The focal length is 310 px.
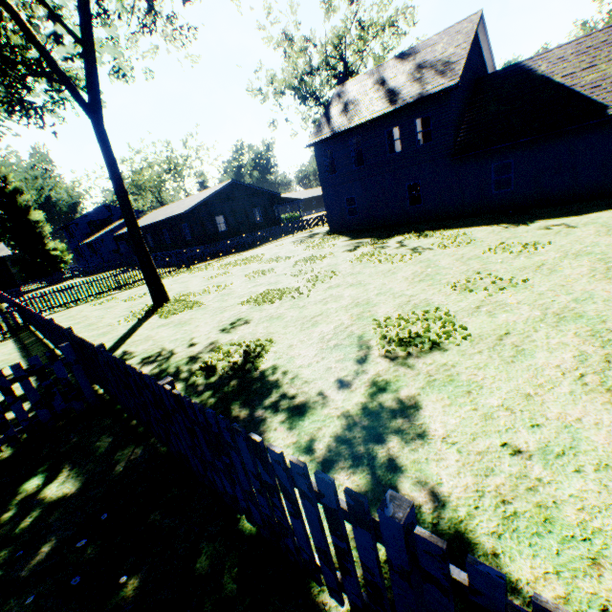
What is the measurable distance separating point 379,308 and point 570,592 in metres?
5.58

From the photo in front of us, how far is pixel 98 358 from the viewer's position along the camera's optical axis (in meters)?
4.94

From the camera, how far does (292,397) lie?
4594mm

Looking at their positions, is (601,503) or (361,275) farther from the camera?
(361,275)

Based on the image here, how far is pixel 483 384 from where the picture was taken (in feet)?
12.9

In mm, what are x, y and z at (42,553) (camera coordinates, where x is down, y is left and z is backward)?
(2441, 2601, -3021)

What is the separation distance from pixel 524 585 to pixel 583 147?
19298 millimetres

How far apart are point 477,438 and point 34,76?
16.6m

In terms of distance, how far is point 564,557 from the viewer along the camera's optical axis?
2102 mm

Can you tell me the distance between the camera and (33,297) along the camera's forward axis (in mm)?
17328

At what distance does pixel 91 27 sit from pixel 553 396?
15419 millimetres

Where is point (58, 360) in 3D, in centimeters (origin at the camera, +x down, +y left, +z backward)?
(92, 419, -519)

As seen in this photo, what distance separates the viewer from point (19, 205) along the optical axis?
125ft

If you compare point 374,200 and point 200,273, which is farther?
point 374,200

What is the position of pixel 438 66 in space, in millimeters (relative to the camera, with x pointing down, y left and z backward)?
(-14299, -7906, -18266)

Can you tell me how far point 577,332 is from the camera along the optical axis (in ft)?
15.0

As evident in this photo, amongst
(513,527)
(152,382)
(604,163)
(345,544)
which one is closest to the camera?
(345,544)

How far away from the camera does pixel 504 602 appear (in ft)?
3.50

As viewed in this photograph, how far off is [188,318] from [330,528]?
9236 millimetres

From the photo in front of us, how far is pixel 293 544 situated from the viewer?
7.33ft

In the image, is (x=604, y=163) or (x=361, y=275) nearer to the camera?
(x=361, y=275)

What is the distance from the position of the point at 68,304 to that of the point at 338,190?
2002 cm

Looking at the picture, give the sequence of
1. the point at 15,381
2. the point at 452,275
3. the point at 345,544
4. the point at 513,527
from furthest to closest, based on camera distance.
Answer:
the point at 452,275 → the point at 15,381 → the point at 513,527 → the point at 345,544
